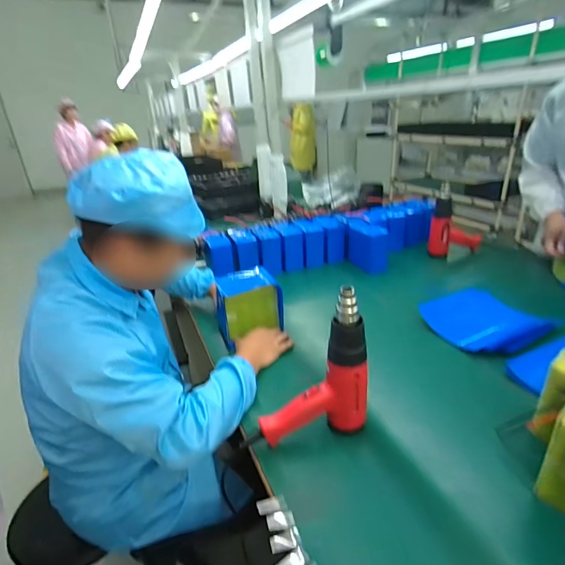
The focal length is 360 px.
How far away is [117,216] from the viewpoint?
1.928ft

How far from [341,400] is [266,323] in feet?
1.22

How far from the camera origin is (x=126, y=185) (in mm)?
575

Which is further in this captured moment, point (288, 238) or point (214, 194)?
point (214, 194)

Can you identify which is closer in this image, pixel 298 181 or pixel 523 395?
pixel 523 395

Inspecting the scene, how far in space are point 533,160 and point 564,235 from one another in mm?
296

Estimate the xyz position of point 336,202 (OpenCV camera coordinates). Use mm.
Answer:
(290, -429, 1947)

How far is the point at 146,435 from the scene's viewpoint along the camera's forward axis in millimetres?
608

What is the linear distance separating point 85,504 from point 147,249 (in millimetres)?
576

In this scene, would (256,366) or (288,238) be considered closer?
(256,366)

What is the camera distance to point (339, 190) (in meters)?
1.98

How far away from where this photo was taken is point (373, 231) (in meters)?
1.27

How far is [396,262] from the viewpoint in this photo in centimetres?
146.3

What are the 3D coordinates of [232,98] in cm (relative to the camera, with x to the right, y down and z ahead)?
(-29.1, -108.2, 214.0)

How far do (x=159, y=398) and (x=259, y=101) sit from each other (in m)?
1.53

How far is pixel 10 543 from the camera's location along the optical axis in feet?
2.79

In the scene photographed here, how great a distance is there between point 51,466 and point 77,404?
0.872 ft

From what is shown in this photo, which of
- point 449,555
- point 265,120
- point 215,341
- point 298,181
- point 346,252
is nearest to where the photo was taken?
point 449,555

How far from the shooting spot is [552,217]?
3.589 ft

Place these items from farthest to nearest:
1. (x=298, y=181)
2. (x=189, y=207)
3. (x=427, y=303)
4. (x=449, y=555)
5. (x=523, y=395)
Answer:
(x=298, y=181) > (x=427, y=303) > (x=523, y=395) > (x=189, y=207) > (x=449, y=555)

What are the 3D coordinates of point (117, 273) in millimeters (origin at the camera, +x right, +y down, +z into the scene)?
(-284, -16, 631)

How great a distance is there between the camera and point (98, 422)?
58.5 centimetres

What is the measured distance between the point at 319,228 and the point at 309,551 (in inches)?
39.04
